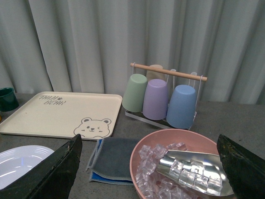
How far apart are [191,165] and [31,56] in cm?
68.5

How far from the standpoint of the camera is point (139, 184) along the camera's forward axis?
1.013 ft

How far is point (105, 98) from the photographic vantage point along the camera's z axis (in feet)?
2.356

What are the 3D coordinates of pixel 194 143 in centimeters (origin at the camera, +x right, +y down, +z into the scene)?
(14.5, 9.9, 38.6)

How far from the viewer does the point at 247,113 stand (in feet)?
2.051

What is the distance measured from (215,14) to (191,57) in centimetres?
16.0

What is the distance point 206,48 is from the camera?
23.76 inches

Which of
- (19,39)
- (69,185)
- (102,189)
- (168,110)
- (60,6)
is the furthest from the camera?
(19,39)

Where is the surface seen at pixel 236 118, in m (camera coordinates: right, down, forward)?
(0.380, 0.061, 0.597)

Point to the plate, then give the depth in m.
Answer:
(20, 163), 0.409 m

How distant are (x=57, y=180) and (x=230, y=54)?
0.703 meters

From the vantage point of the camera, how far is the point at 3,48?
2.174ft

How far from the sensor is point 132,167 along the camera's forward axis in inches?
12.31

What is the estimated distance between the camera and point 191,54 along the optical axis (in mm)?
635

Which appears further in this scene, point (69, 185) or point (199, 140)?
point (199, 140)

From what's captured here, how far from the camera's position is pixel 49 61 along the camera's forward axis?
25.33 inches

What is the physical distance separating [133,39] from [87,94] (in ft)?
1.036

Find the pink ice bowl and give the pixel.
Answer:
(138,165)

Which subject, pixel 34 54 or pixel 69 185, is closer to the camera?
pixel 69 185
